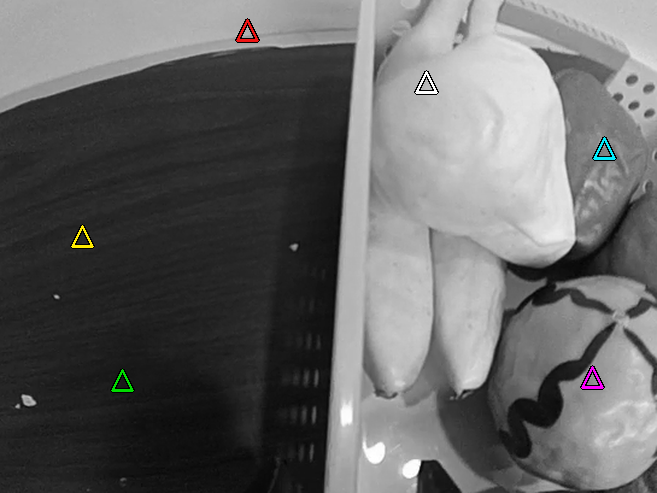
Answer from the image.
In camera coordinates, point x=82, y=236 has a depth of 0.17m.
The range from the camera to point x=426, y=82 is 0.11m.
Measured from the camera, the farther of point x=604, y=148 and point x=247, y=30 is point x=247, y=30.
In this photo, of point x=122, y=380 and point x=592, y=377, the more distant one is point x=122, y=380.
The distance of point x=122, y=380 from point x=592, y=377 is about 0.17m.
